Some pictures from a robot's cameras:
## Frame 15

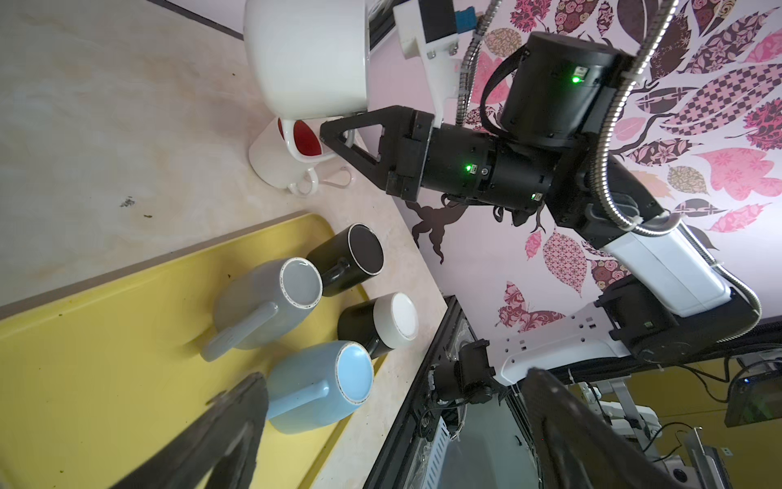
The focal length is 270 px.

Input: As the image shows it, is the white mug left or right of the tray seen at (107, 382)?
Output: right
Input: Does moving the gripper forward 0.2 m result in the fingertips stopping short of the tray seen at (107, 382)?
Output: nope
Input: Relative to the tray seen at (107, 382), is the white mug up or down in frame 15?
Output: up
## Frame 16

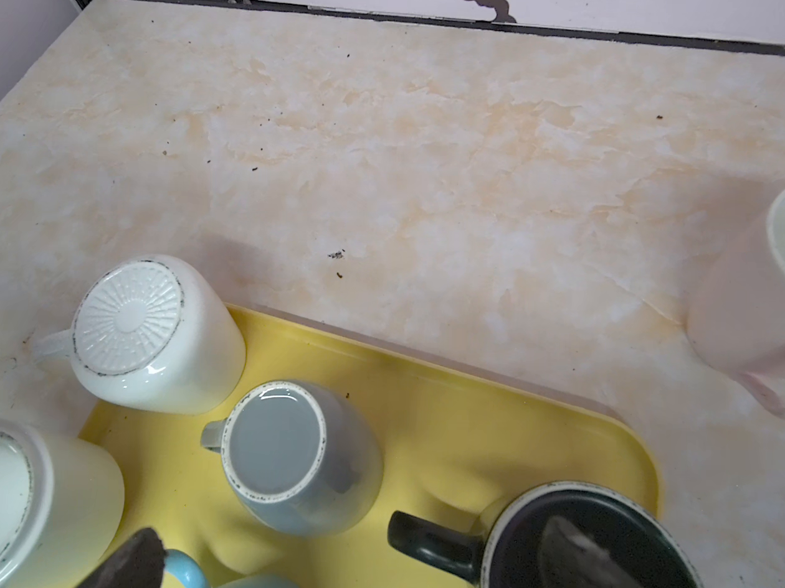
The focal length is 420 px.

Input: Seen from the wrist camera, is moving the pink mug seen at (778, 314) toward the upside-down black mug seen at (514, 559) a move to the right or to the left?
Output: left
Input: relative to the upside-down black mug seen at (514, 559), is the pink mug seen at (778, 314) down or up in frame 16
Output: up
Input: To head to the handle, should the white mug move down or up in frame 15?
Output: down
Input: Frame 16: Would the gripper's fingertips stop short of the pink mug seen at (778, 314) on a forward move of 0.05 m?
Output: yep
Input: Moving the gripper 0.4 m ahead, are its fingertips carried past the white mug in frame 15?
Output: yep
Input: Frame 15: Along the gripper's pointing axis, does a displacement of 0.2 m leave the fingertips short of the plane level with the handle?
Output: nope
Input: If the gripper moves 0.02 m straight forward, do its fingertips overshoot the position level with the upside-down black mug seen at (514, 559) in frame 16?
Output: nope
